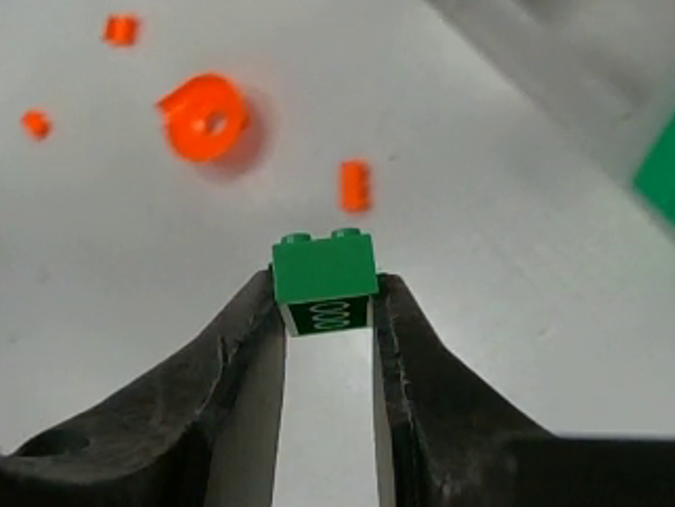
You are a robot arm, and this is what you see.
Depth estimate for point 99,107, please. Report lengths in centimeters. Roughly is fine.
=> Approximately 48 centimeters.
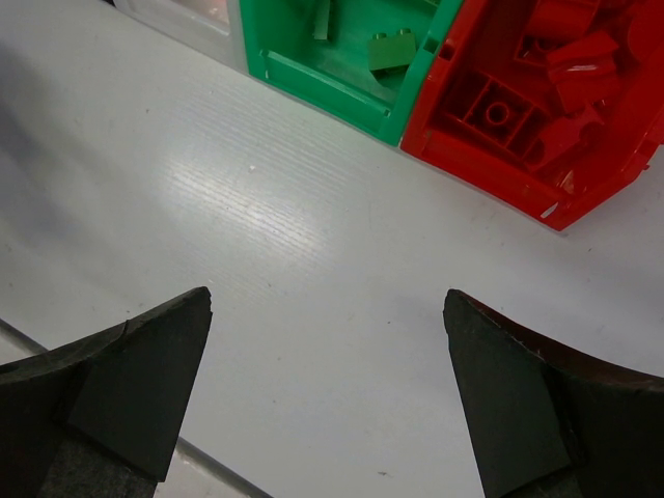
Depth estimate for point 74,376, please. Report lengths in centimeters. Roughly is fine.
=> Approximately 8 centimeters.
